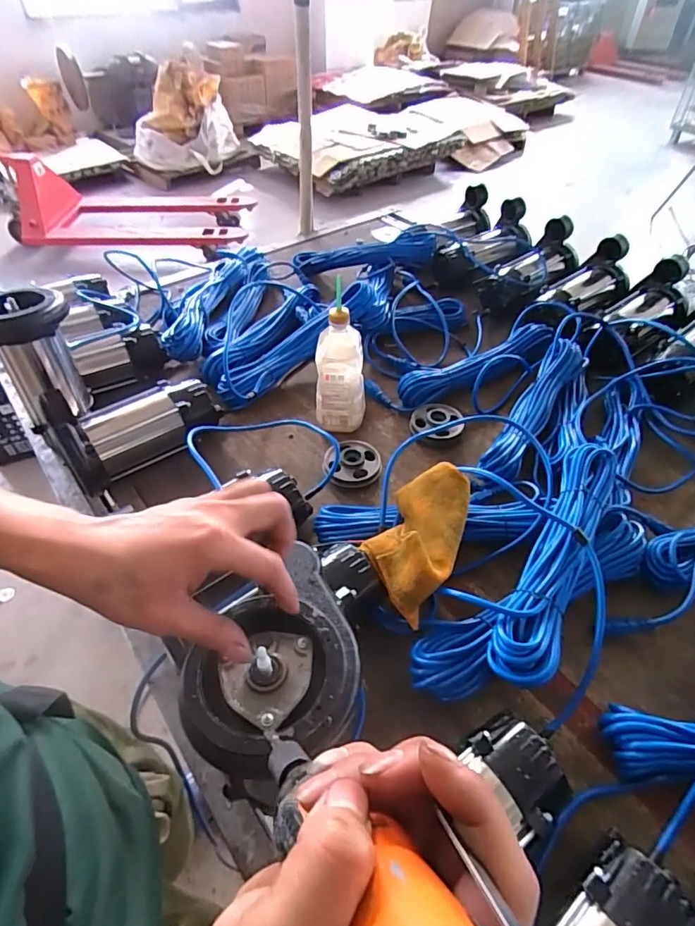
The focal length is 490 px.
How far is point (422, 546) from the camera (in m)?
0.588
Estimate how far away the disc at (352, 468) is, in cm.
78.5
